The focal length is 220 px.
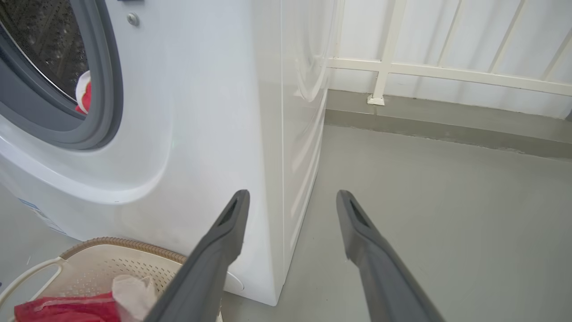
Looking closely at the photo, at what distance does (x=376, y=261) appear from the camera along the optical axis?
0.069 meters

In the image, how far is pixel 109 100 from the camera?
20.5 cm

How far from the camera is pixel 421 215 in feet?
1.978

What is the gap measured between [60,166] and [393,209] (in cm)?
72.3

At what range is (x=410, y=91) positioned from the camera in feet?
3.468

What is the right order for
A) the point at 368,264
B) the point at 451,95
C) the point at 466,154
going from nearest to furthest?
the point at 368,264
the point at 466,154
the point at 451,95

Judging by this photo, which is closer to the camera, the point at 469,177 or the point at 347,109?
the point at 469,177

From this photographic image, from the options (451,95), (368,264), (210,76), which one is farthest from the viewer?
(451,95)

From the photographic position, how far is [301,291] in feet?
1.448

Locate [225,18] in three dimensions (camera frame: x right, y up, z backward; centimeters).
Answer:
(-3.4, 9.0, -12.0)

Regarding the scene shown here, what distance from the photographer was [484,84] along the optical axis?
939 mm

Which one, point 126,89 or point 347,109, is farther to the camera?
point 347,109

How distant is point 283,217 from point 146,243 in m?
0.248

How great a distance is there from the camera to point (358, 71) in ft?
3.371

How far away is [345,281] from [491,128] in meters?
0.912

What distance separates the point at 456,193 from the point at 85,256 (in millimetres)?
933

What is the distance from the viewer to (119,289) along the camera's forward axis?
1.177ft

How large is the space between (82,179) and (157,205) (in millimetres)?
158

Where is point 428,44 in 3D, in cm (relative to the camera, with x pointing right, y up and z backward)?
(59.4, 56.2, -88.8)

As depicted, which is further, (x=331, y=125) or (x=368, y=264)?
(x=331, y=125)

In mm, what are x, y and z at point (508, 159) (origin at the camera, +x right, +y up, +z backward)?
(863, 78, -813)

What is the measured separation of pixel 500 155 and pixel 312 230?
2.815 feet

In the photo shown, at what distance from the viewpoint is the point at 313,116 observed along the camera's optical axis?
1.297ft
